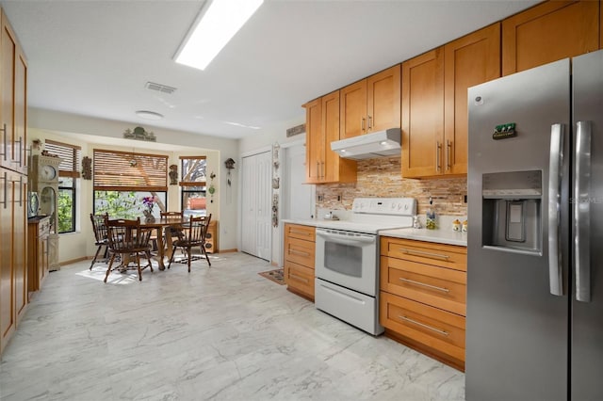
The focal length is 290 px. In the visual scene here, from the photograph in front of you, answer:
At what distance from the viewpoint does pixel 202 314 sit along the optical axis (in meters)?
2.94

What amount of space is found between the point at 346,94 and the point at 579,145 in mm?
2351

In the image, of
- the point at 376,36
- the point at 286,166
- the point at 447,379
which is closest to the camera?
the point at 447,379

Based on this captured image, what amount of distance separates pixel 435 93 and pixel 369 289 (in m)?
1.77

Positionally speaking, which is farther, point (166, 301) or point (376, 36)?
point (166, 301)

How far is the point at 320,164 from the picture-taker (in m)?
3.61

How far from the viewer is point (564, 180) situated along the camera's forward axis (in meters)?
1.33

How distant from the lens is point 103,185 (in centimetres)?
569

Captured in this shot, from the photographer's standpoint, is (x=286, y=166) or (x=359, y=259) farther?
(x=286, y=166)

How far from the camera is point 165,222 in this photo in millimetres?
4582

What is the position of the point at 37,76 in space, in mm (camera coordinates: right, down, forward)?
(-2922, -1370, 3225)

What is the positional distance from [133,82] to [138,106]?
3.23 ft

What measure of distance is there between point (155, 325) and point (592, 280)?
3078 millimetres

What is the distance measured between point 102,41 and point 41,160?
9.55ft

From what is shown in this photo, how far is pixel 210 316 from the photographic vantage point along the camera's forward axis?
289cm

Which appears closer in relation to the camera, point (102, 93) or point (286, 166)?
point (102, 93)

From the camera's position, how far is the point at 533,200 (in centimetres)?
151

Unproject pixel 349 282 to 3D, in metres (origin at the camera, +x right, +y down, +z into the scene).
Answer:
(0.44, 0.77, 2.71)

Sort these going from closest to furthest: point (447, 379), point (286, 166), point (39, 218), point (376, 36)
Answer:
point (447, 379) → point (376, 36) → point (39, 218) → point (286, 166)

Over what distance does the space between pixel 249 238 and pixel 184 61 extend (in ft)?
12.7

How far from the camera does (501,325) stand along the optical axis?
1.55 meters

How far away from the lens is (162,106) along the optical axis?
4.21 meters

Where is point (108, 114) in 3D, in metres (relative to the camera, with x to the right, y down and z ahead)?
(-3.06, -1.37, 4.62)
